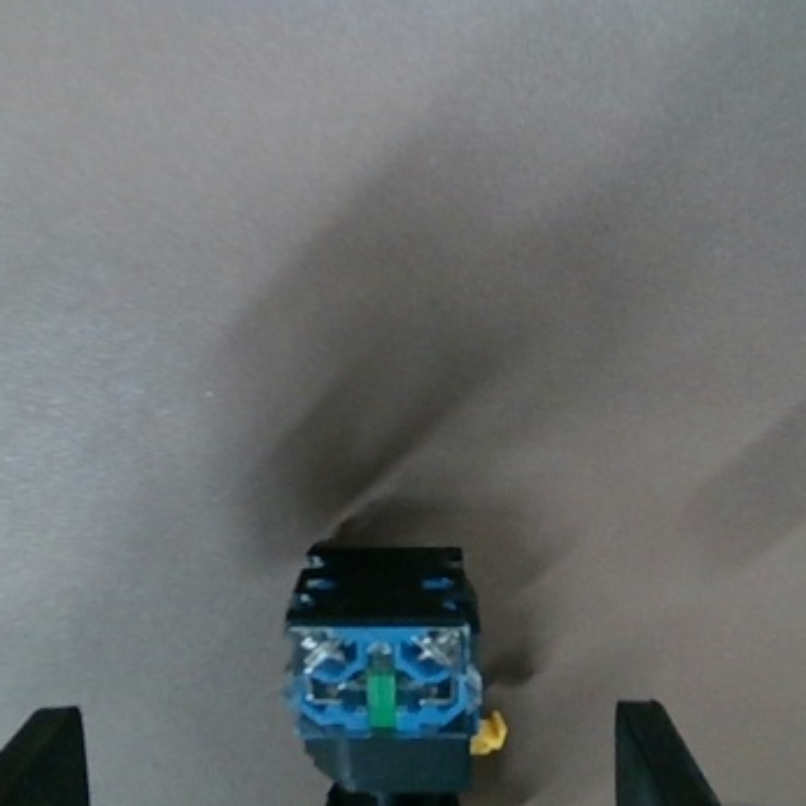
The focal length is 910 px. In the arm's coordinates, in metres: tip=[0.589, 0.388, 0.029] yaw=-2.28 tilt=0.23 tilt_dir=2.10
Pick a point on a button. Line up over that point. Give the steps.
Button: pixel (385, 727)
Spot straight below the gripper: (352, 717)
Offset right in the picture ≈ 0.006 m
Offset up in the picture ≈ -0.002 m
Picture right, in the arm's axes = (cos(yaw), sin(yaw)) = (cos(-2.28), sin(-2.28)) = (-0.651, -0.759)
Picture up, in the arm's axes = (-sin(yaw), cos(yaw)) = (0.759, -0.651)
Move = offset right · picture right + offset up · picture up = 0.006 · (-0.651, -0.759) + (-0.002) · (0.759, -0.651) = (-0.005, -0.003) m
Goal = tip + move = (0.589, 0.388) + (-0.005, -0.003) = (0.584, 0.385) m
Distance to move = √((-0.005)² + (-0.003)²) = 0.006 m
Lined up before moving (within 0.02 m)? 0.006 < 0.02, so yes
